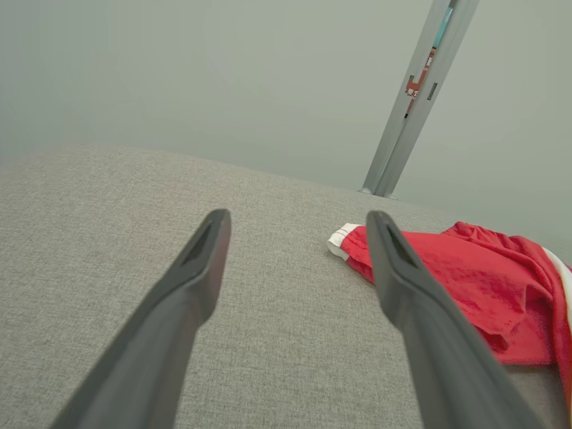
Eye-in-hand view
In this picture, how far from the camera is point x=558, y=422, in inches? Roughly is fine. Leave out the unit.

9

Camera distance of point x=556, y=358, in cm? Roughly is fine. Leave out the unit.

25

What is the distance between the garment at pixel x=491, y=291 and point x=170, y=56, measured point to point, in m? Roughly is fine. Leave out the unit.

0.66

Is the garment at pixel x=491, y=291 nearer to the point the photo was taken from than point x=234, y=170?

Yes.

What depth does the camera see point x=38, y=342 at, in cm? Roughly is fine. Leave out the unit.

20

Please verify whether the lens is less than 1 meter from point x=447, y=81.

Yes.

